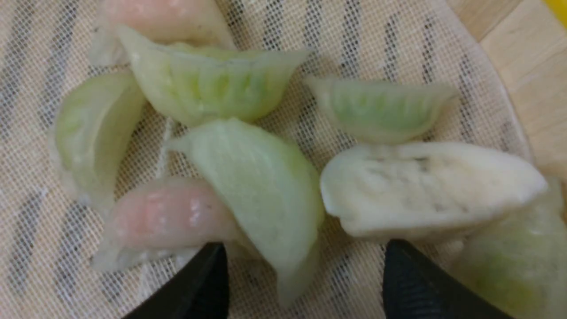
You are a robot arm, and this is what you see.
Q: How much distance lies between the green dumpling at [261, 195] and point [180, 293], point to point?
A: about 3.1 cm
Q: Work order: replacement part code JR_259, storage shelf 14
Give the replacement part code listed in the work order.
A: The replacement part code is JR_259.
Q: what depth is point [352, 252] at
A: about 12.9 cm
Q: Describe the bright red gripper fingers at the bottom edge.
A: They're black, not red.
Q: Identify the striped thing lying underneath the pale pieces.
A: It is a woven fabric with dark stripes.
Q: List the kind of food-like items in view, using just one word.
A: Dumplings
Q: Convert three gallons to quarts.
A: 12 quarts
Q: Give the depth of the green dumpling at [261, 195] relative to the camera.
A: about 10.4 cm
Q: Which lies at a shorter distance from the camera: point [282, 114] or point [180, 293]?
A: point [180, 293]
